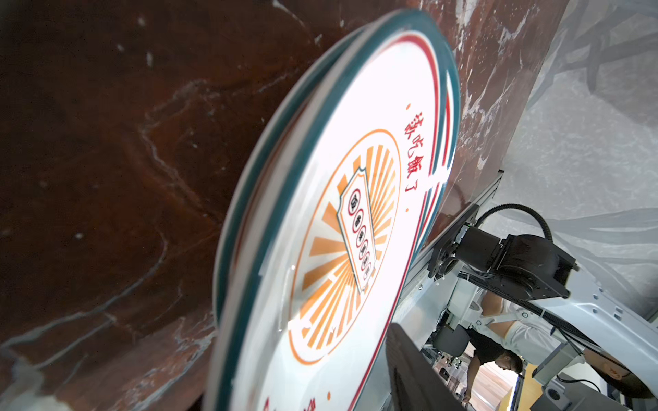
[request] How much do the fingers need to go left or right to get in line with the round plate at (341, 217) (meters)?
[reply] 0.007 metres right
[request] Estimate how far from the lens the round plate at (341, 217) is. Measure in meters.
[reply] about 0.107 metres
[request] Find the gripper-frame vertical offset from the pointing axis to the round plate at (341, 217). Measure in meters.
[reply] 0.035 metres up
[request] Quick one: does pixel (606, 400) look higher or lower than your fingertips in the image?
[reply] lower
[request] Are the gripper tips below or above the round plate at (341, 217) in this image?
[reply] below
